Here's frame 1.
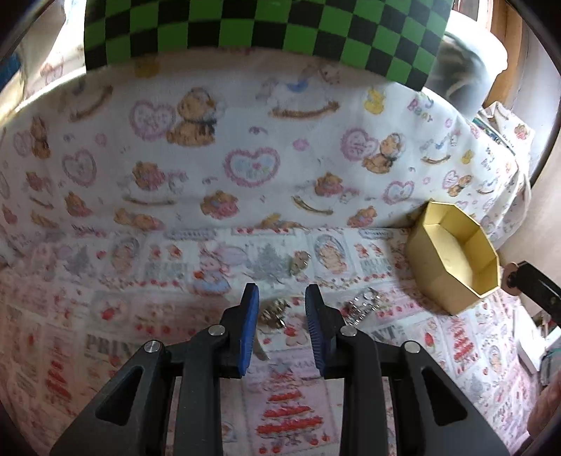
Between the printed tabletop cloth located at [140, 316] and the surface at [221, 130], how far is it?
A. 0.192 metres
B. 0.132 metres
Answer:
B.
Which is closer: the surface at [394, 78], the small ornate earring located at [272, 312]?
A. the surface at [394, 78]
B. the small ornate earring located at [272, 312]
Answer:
A.
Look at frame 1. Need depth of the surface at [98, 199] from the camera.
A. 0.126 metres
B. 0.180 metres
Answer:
A.
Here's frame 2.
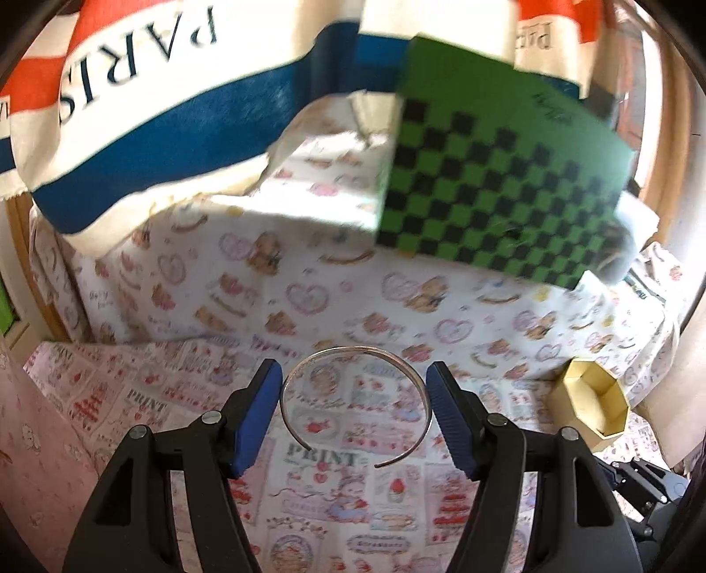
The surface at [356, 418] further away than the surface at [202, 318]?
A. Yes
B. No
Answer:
B.
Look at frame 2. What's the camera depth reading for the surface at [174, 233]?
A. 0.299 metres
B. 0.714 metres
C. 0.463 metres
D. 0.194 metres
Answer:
D.
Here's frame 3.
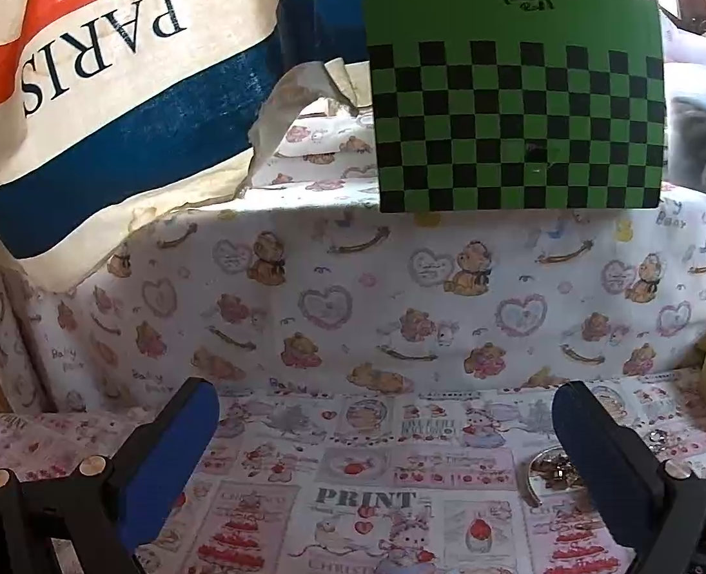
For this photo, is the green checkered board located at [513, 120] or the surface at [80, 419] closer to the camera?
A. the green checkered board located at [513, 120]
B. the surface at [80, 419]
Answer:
A.
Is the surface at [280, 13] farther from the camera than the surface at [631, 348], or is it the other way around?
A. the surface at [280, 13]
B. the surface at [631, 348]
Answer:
B.
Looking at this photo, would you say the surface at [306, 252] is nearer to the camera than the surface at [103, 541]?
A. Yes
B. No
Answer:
B.
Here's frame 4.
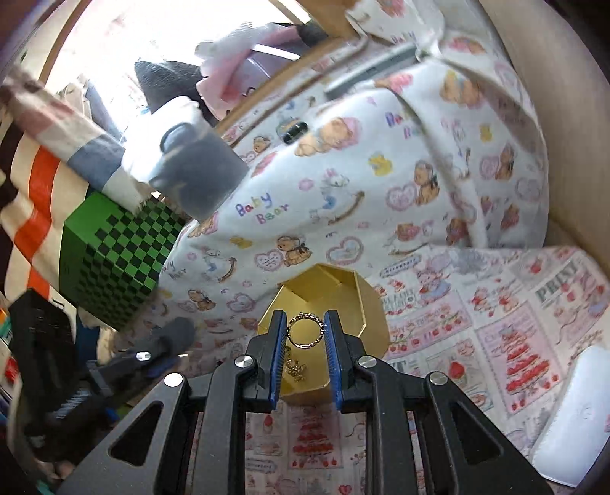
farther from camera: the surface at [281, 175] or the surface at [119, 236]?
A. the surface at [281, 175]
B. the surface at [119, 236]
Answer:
B.
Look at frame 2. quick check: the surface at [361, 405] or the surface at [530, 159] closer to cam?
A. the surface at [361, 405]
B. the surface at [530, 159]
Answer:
B.
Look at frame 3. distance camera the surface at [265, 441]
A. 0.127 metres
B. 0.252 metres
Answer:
B.
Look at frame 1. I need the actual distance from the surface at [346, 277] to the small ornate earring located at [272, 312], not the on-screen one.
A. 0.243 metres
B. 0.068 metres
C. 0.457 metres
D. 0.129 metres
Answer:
B.
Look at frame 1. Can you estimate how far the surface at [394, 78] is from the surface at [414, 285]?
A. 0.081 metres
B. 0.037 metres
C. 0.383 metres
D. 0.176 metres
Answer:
D.
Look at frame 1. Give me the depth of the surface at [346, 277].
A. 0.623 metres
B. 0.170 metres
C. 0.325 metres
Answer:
B.
